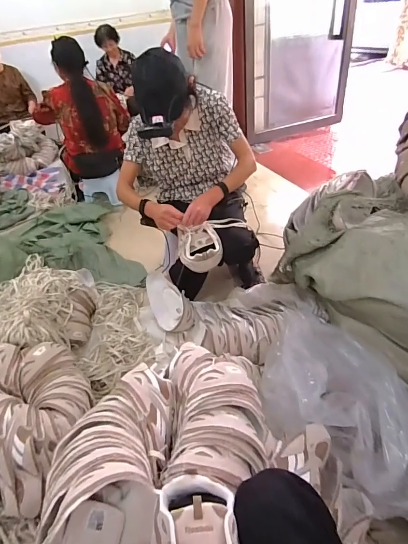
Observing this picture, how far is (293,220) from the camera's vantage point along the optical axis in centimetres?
123.8

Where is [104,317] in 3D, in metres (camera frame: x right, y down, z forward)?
(-0.395, 0.166, 1.320)

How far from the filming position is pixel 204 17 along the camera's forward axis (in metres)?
1.550

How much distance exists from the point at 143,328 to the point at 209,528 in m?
0.874

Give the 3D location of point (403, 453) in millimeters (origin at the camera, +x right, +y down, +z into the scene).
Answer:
(402, 362, 744)

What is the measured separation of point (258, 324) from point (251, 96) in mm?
2197

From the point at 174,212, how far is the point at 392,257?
23.94 inches

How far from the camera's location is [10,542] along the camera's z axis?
75.1 centimetres

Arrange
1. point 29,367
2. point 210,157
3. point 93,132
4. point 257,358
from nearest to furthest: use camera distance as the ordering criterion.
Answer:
point 29,367, point 257,358, point 210,157, point 93,132

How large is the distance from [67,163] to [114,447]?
184.5cm

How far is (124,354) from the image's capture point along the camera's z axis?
3.916 ft

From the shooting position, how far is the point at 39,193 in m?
2.304

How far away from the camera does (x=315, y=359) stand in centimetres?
83.9

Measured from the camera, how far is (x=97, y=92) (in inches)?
70.26

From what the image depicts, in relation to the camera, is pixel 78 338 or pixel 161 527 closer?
pixel 161 527

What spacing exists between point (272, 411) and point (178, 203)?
807 mm

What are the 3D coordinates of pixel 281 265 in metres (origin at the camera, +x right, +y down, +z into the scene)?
(0.274, -0.033, 1.230)

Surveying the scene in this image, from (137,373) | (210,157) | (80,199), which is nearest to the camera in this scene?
(137,373)

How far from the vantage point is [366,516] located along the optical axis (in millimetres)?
694

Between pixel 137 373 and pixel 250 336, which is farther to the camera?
pixel 250 336

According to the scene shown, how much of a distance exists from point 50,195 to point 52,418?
1851mm

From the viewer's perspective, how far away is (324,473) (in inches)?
30.98

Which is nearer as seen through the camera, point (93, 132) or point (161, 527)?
point (161, 527)
